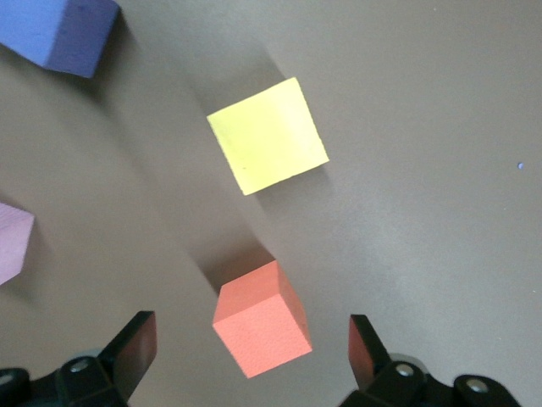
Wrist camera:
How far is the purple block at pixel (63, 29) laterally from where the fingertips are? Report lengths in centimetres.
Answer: Left 12.3 cm
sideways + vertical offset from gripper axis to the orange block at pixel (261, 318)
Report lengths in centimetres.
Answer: Right 0.1 cm, down 3.1 cm
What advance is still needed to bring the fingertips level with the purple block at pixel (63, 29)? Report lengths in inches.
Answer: Roughly 2.3 in
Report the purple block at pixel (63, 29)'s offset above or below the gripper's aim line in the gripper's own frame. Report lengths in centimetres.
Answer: Up 17.1 cm
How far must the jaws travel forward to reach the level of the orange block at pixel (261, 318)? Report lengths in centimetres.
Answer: Roughly 8.7 cm
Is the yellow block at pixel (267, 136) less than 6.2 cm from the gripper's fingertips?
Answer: No
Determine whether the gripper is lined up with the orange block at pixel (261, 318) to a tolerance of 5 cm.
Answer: Yes
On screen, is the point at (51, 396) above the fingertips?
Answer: No
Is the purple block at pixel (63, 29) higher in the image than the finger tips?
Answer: Yes
